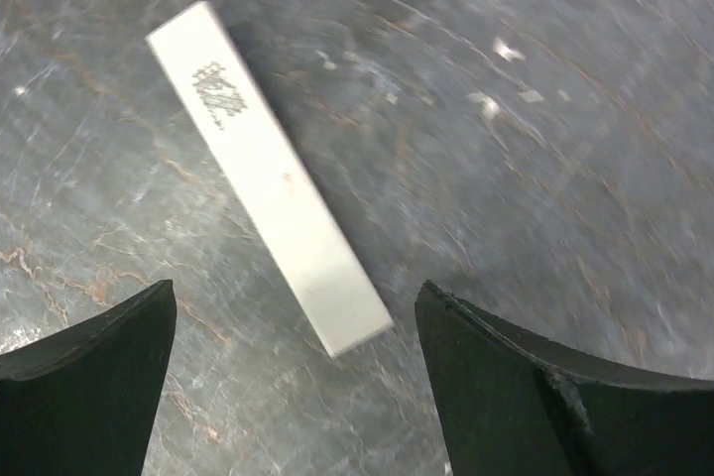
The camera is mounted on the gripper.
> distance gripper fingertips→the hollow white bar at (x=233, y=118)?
The gap is 0.074 m.
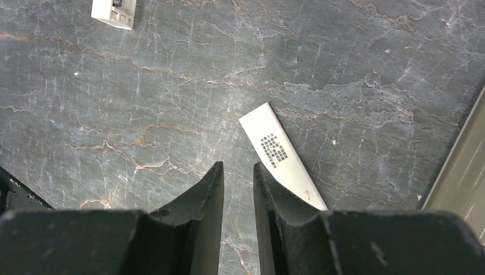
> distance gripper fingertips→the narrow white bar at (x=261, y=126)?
The gap is 0.064 m.
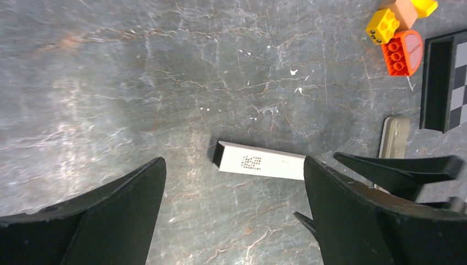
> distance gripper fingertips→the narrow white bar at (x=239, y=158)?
The gap is 0.111 m.
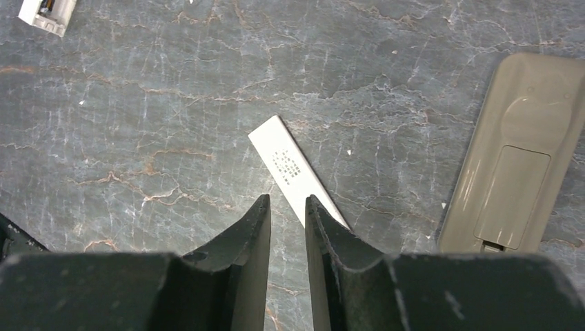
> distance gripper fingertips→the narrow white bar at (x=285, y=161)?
The gap is 0.079 m.
